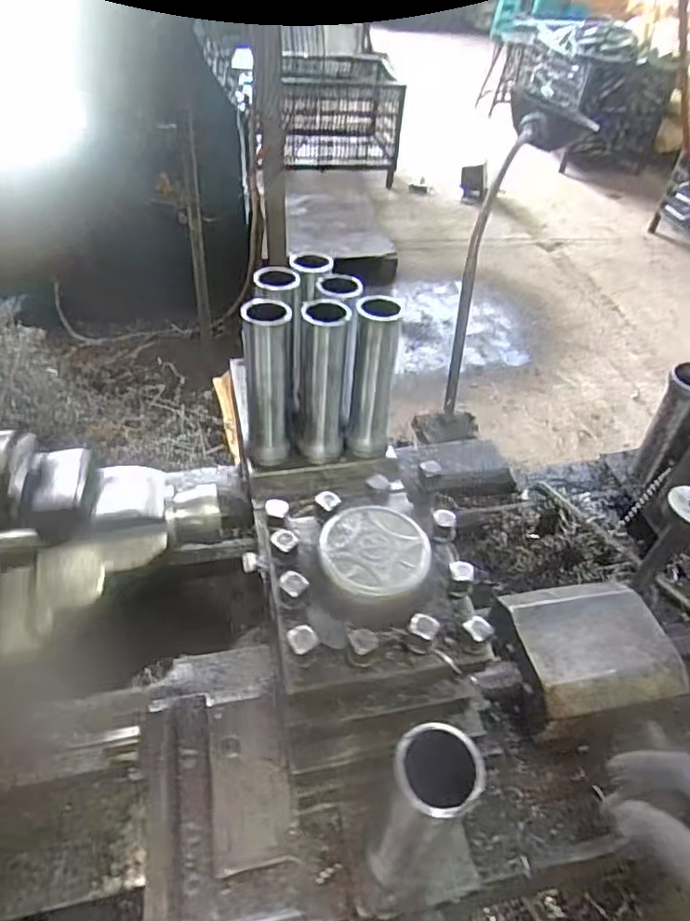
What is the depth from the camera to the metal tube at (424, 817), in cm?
41.4
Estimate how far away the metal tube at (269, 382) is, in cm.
66.2
